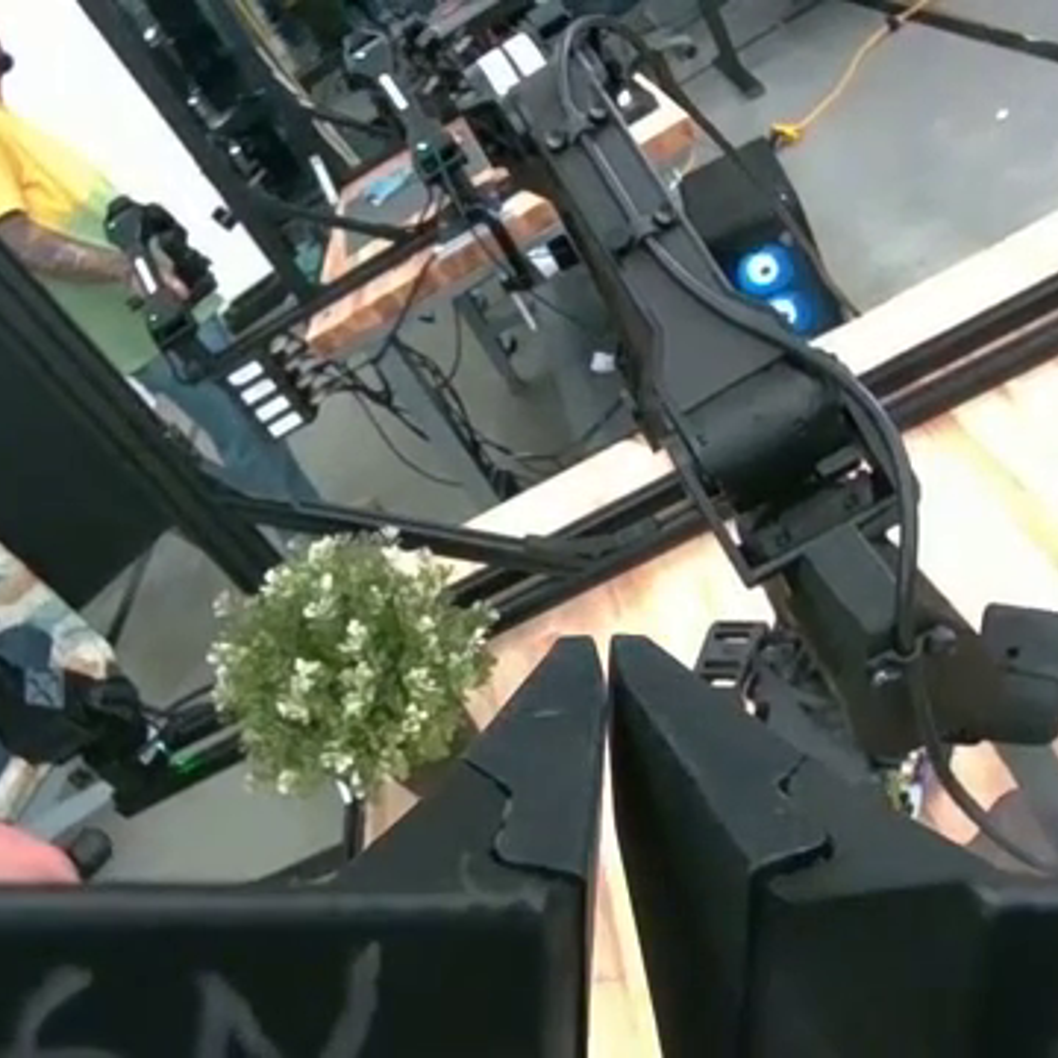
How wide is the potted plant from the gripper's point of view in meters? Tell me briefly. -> The potted plant is approximately 0.179 m in width.
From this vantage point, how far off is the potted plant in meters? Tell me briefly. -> The estimated depth of the potted plant from the camera is 0.579 m.
